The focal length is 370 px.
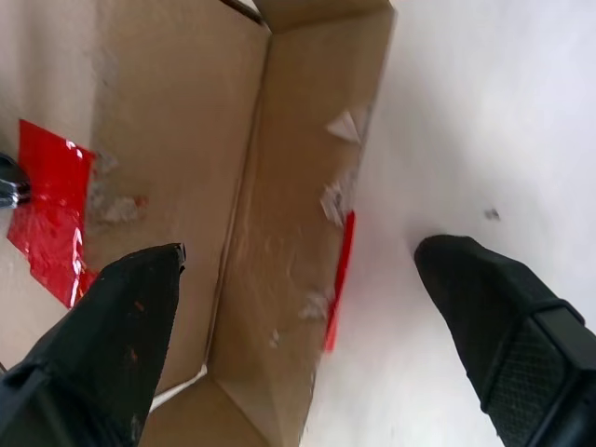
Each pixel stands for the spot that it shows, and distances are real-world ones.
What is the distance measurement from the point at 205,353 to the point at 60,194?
0.08 metres

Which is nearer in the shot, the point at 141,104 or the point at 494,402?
the point at 494,402

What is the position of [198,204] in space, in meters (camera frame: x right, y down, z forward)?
(-0.031, -0.006, 0.122)

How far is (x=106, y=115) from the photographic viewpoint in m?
0.09

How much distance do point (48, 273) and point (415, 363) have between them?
0.363 ft

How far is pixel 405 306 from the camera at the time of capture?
0.370 feet

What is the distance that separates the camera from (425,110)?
10.6 cm

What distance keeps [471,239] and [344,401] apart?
2.87 inches

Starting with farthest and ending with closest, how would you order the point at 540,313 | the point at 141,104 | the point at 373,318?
the point at 373,318
the point at 141,104
the point at 540,313

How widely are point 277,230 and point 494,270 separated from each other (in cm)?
6.9

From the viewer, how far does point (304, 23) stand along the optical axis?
0.11 m

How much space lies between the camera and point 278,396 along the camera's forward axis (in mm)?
125

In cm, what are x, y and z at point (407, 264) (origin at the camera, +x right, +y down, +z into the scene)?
(3.5, 1.3, 11.1)

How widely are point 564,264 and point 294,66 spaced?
0.307 feet

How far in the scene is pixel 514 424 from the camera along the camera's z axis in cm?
6.3

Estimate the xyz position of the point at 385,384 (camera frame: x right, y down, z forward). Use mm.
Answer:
(31, 53, 119)

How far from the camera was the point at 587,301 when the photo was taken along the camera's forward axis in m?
0.09

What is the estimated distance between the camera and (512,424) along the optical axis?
6.4cm

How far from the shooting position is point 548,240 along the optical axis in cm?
9.3

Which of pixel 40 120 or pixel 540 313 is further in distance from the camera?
pixel 40 120

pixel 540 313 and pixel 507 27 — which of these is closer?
pixel 540 313

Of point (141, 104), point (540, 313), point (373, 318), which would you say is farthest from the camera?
point (373, 318)

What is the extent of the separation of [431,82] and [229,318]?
0.346ft
